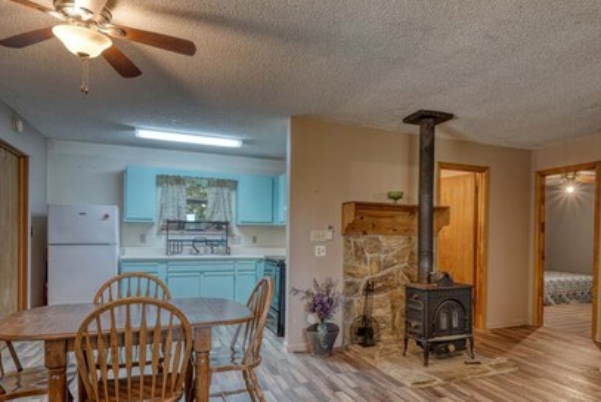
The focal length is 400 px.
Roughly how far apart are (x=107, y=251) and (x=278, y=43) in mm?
3697

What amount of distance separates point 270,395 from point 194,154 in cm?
411

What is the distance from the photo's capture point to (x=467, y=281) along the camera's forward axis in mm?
5165

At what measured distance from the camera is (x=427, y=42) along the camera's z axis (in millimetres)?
2548

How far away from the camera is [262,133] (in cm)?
501

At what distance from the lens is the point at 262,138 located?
5.23m

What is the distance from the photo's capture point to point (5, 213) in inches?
175

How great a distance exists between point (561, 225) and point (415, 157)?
5.90m

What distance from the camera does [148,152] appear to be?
6076 mm

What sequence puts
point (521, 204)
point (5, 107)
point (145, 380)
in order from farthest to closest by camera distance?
point (521, 204), point (5, 107), point (145, 380)

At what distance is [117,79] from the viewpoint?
11.4ft

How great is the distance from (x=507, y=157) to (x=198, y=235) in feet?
15.0

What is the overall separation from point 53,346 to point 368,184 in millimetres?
3379

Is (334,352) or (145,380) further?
(334,352)

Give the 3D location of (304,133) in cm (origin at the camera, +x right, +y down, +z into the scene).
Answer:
(7, -69, 430)

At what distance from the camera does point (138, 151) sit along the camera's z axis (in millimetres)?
6048

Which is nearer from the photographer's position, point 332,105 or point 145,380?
point 145,380

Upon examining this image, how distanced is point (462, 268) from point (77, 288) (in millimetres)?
4943

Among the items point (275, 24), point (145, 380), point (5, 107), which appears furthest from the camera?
point (5, 107)

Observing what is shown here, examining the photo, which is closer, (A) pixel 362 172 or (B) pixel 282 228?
(A) pixel 362 172

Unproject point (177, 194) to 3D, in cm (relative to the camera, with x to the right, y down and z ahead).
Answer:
(-174, -6, 603)

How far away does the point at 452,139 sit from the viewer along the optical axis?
4936 mm

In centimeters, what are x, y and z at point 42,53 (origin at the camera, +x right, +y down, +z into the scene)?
(-176, -99, 308)
